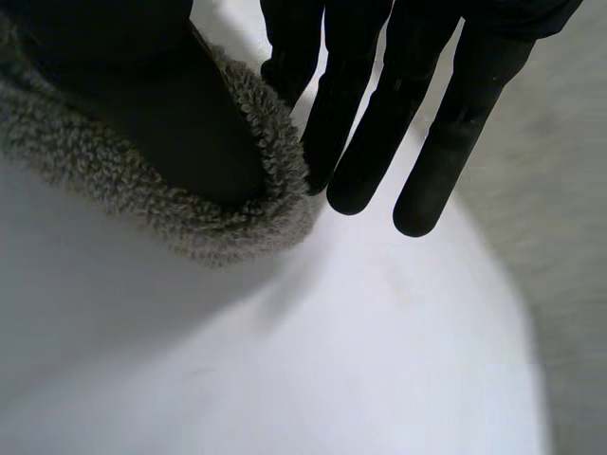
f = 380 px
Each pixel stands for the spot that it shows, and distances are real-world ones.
* **Euclidean pixel (166, 303)–pixel (377, 279):** 170 mm
* **Euclidean pixel (552, 390)–pixel (149, 374):** 755 mm
* **Euclidean pixel (349, 397)–pixel (119, 414):** 117 mm
* **distance camera to pixel (349, 397):** 195 mm
* **camera-nearest of pixel (377, 279) and pixel (119, 414):** pixel (119, 414)
* **extra depth of pixel (552, 390) over pixel (149, 374):** 518 mm
